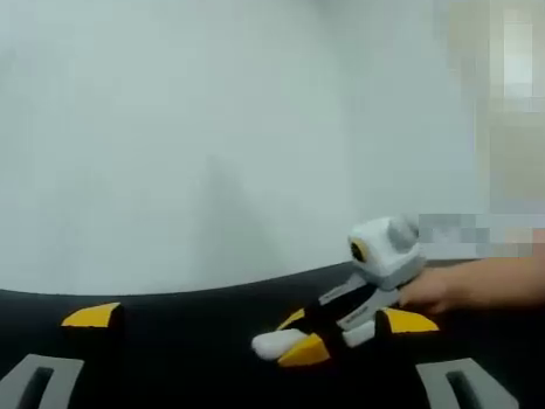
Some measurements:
(1) From the camera's point of view, which is nearer: the spot at (338, 4) or the spot at (195, 178)?
Solution: The spot at (195, 178).
(2) Compared with the spot at (418, 263), is the spot at (47, 228) farther from the camera? True or false?
Solution: True.
(3) Is the spot at (339, 278) more distant from the camera than 0.3 metres? True or false?
Solution: True.
(4) How far apart are the spot at (195, 178) and the spot at (47, 228) in real space, point to point?
Solution: 0.361 metres.
(5) Which is farther from the spot the photo was taken from, the spot at (253, 347) or the spot at (83, 238)?
Solution: The spot at (83, 238).
